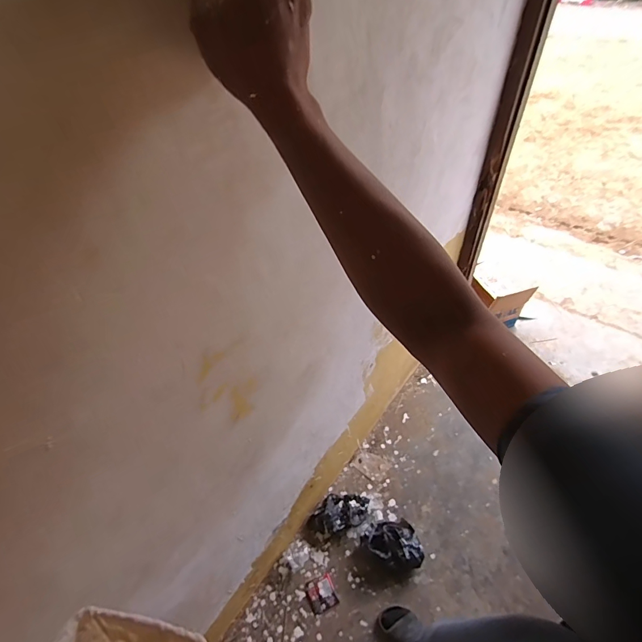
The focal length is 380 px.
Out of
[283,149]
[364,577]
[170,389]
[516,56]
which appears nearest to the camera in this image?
[283,149]

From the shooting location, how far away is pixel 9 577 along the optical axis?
1.451 ft

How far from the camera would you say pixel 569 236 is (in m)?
2.382

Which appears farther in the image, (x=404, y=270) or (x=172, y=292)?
(x=172, y=292)

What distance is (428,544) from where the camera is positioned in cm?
129.7

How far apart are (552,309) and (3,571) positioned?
2.231m

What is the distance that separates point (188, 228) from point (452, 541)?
1342mm

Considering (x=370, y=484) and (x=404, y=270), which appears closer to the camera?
(x=404, y=270)

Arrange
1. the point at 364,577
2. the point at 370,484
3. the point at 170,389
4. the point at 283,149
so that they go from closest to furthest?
the point at 283,149, the point at 170,389, the point at 364,577, the point at 370,484

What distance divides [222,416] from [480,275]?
1611mm

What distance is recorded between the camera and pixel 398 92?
64.1 centimetres

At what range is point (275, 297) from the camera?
0.630 metres

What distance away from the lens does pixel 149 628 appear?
38.6cm

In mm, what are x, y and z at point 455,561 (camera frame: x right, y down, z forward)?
(442, 792, 1253)

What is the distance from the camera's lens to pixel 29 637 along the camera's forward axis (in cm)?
50.0

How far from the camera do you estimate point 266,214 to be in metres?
0.519

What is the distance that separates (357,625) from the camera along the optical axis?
1.177 m

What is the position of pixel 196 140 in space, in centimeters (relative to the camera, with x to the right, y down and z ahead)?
(-12.7, -18.3, 38.7)

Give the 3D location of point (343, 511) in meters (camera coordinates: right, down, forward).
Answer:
(0.081, 0.669, 1.336)

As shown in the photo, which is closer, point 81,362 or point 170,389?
point 81,362

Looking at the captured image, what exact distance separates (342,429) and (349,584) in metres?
0.503

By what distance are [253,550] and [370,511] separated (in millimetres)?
495

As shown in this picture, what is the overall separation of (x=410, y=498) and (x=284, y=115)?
1422 mm
